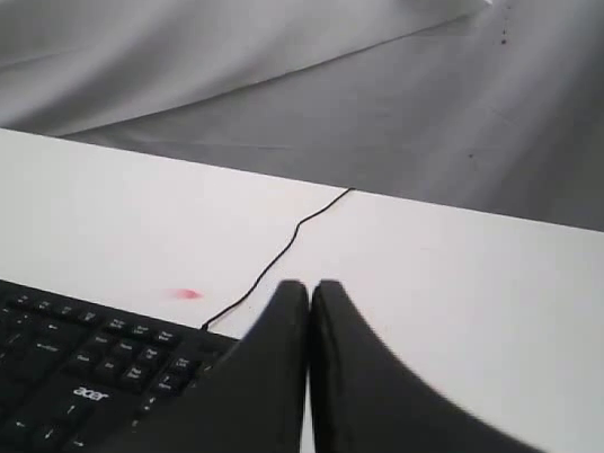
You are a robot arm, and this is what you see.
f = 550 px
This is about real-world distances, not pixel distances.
Prompt: What is the distance between point (239, 12) and point (539, 207), measured point to point? Answer in a sentence.
Response: From point (239, 12) to point (539, 207) it is 0.80 m.

Prompt: How far from the camera would you say point (239, 12) is? Answer in a sentence.
Response: The camera sees point (239, 12) at a depth of 1.21 m.

Prompt: Tell me how far into the scene point (577, 37) sits, measured from the camera. Answer in a sentence.
Response: From the viewpoint of this photo, point (577, 37) is 1.09 m away.

Prompt: Calculate the distance from point (577, 37) to point (34, 105). Answer in a sentence.
Response: The segment joining point (577, 37) and point (34, 105) has a length of 1.24 m.

Prompt: How far is point (539, 207) from me, looking through this camera? Answer in a sentence.
Response: Point (539, 207) lies at roughly 1.25 m from the camera.

Prompt: Measured from the camera, is point (34, 105) farther than point (585, 58)?
Response: yes

